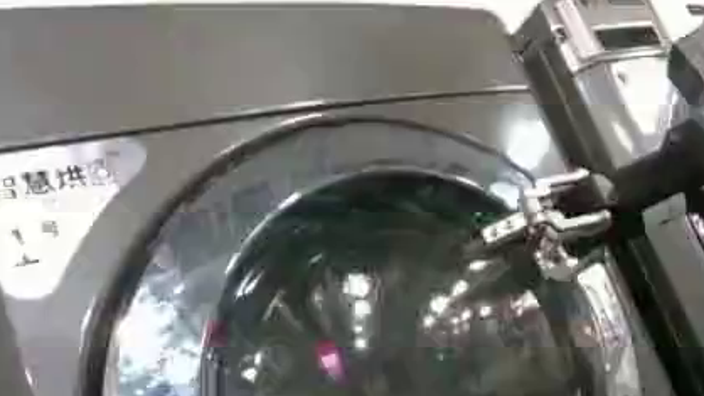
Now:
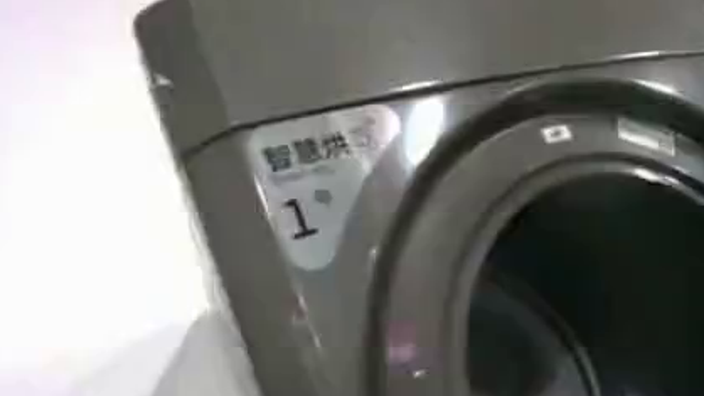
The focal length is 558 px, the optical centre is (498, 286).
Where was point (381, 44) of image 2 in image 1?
[135, 78]
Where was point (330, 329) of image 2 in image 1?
[45, 355]
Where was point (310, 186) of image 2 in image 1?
[37, 216]
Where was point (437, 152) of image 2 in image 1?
[182, 184]
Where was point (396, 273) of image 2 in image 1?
[125, 301]
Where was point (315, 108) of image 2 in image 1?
[53, 140]
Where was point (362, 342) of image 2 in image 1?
[80, 368]
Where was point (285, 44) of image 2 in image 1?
[22, 74]
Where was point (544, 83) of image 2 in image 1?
[312, 119]
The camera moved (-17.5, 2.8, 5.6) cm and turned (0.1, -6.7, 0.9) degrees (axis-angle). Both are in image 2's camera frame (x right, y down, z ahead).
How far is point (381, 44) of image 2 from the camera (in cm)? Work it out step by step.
In image 1: (135, 78)
Lens distortion: small
Corrected for the turn = (135, 78) rotated by (-0.1, 6.7, -0.9) degrees = (219, 97)
Disparity in x = 219 - 381 = -162 px
Pixels from centre = 219 - 498 = -279 px
Depth = (focal length · move right - pixels from centre · move ahead) / disparity = (558 · (-17.5) - (-279) · 5.6) / (-162) = (-9765 - (-1562.4)) / (-162) = -8202.6 / (-162) = 50.6 cm
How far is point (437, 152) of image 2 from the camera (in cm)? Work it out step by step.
In image 1: (182, 184)
Lens distortion: small
Corrected for the turn = (182, 184) rotated by (-0.1, 6.7, -0.9) degrees = (262, 195)
Disparity in x = 262 - 437 = -175 px
Pixels from centre = 262 - 498 = -236 px
Depth = (focal length · move right - pixels from centre · move ahead) / disparity = (558 · (-17.5) - (-236) · 5.6) / (-175) = (-9765 - (-1321.6)) / (-175) = -8443.4 / (-175) = 48.2 cm
